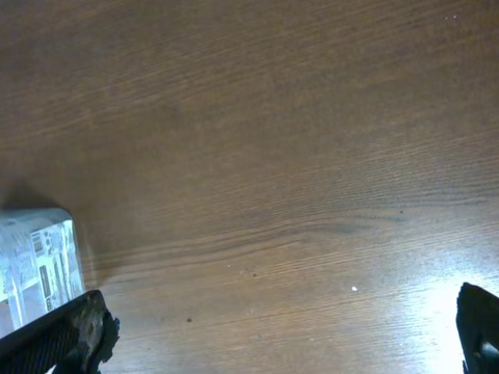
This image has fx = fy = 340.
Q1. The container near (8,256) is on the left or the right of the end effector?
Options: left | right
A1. left

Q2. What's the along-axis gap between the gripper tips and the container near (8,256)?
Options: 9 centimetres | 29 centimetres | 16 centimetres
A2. 16 centimetres

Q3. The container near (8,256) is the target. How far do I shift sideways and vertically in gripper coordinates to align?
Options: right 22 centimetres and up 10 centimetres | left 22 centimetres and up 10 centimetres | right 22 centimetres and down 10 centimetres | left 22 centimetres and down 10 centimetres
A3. left 22 centimetres and down 10 centimetres

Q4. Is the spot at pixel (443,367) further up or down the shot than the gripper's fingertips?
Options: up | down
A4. down

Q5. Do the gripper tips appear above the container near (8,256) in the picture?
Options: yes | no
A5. no

